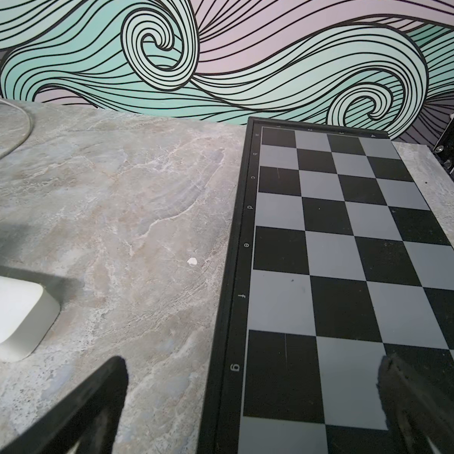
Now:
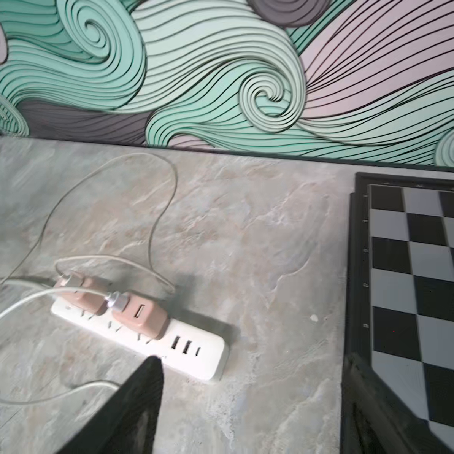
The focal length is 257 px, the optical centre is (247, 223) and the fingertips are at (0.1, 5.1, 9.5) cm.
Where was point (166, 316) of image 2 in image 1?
out of view
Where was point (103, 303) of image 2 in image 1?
out of view
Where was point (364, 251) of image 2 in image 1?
[251, 178]
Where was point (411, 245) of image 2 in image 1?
[301, 173]
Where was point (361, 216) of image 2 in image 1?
[251, 150]
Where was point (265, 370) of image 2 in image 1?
[112, 329]
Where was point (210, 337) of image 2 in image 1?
[21, 284]
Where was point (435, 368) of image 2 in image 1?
[323, 280]
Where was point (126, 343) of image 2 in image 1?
out of view
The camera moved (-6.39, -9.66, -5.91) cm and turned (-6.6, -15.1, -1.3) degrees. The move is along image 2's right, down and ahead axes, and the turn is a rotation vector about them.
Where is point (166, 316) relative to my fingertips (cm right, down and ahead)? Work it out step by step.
In image 1: out of view, so can't triangulate
Depth: about 27.6 cm
Right of the camera: about -8.8 cm
Down from the camera: about 9.4 cm
Offset = (right, down, depth) - fingertips = (-8.8, 9.4, 27.6) - (0.1, 5.1, 9.5) = (-8.9, 4.3, 18.1) cm
Is that point where the fingertips would close? no
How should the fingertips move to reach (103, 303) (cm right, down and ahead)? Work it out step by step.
In image 1: out of view, so can't triangulate
Depth: about 29.7 cm
Right of the camera: about -16.7 cm
Down from the camera: about 8.6 cm
Offset = (right, down, depth) - fingertips = (-16.7, 8.6, 29.7) - (0.1, 5.1, 9.5) = (-16.8, 3.5, 20.2) cm
Is that point where the fingertips would close? no
